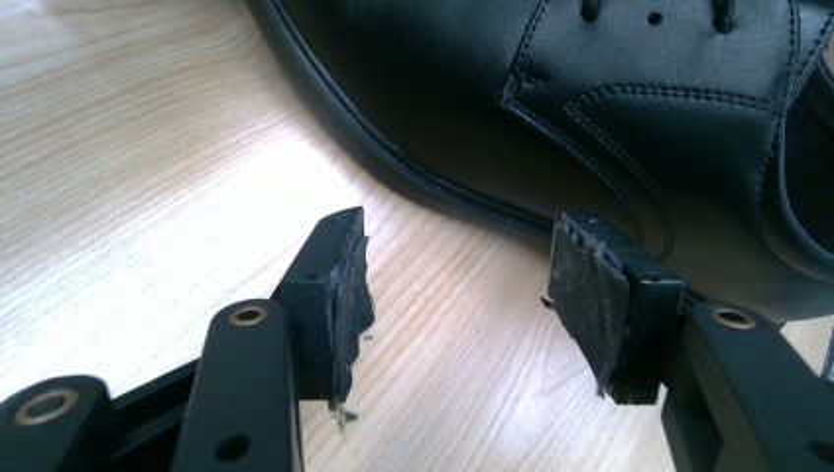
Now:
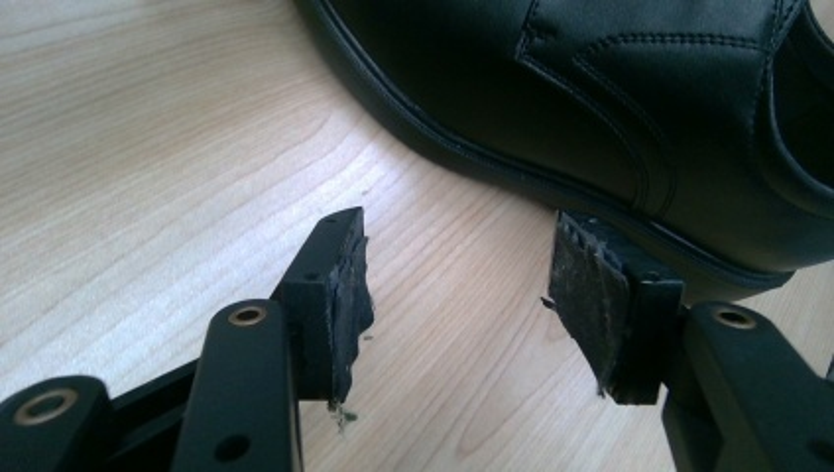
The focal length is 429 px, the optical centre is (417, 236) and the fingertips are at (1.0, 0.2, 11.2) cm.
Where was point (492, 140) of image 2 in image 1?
[479, 184]
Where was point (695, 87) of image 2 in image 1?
[699, 147]
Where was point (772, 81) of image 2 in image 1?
[782, 147]
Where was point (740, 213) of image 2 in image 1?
[740, 273]
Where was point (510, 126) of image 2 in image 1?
[497, 172]
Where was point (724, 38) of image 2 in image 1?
[733, 96]
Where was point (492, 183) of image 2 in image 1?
[478, 226]
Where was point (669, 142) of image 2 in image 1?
[669, 201]
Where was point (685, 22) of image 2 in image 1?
[689, 76]
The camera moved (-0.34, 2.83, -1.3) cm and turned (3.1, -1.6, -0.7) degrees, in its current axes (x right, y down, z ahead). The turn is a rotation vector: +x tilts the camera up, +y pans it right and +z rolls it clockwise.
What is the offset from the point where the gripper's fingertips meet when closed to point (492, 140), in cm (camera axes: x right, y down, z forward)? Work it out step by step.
In image 1: (479, 184)
Lens distortion: small
With the camera's turn undone = (479, 184) rotated by (-3.1, 1.6, 0.7) degrees = (491, 208)
Shift in y = 208 - 140 = 68 px
Pixels from centre = 208 - 236 = -28 px
Depth = (focal length × move down - pixels from centre × move ahead) / shift = (429 × 2.83 - (-28) × (-1.3)) / 68 = (1214.07 - 36.4) / 68 = 1177.67 / 68 = 17.3 cm
Right of the camera = (x - centre x) × depth / focal length = (492 - 417) × 17.3 / 429 = 3.0 cm
Down from the camera = (y - centre y) × depth / focal length = (140 - 236) × 17.3 / 429 = -3.9 cm
From the fingertips = (right, down, depth) - fingertips = (3.0, -3.9, 17.3) - (1.0, 0.2, 11.2) = (2.0, -4.1, 6.1) cm
Between the fingers? no
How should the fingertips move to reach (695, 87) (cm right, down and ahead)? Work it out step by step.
In image 1: (699, 147)
Lens distortion: small
With the camera's turn undone = (699, 147) rotated by (-3.1, 1.6, 0.7) degrees = (715, 173)
Shift in y = 173 - 87 = 86 px
Pixels from centre = 173 - 236 = -63 px
Depth = (focal length × move down - pixels from centre × move ahead) / shift = (429 × 2.83 - (-63) × (-1.3)) / 86 = (1214.07 - 81.9) / 86 = 1132.17 / 86 = 13.2 cm
Right of the camera = (x - centre x) × depth / focal length = (695 - 417) × 13.2 / 429 = 8.6 cm
Down from the camera = (y - centre y) × depth / focal length = (87 - 236) × 13.2 / 429 = -4.6 cm
From the fingertips = (right, down, depth) - fingertips = (8.6, -4.6, 13.2) - (1.0, 0.2, 11.2) = (7.6, -4.8, 2.0) cm
Between the fingers? no
